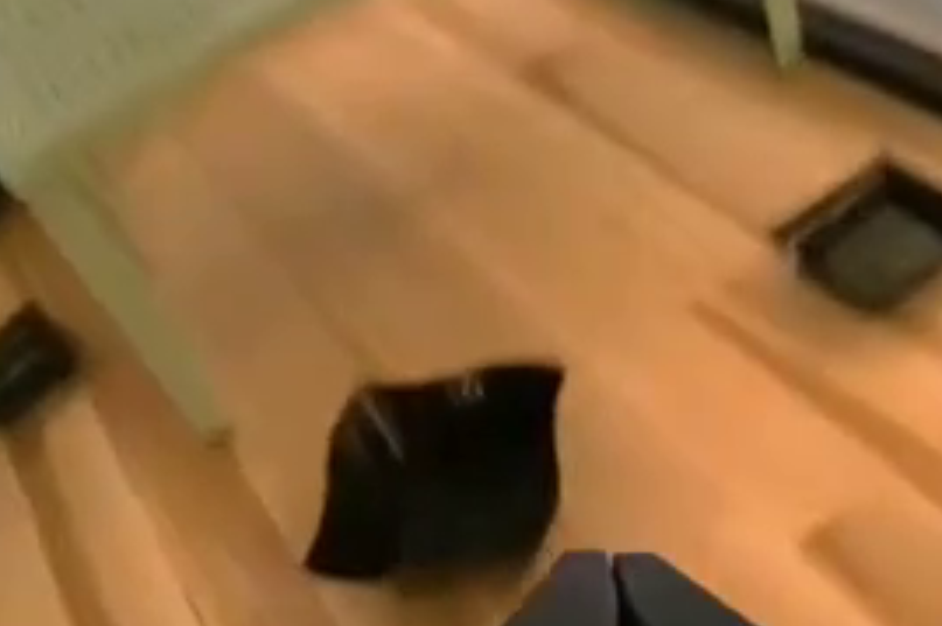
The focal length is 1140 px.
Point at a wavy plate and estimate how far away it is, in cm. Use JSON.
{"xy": [439, 470], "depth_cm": 41.2}
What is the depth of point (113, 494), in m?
0.480
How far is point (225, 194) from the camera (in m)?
0.610
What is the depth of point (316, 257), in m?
0.546
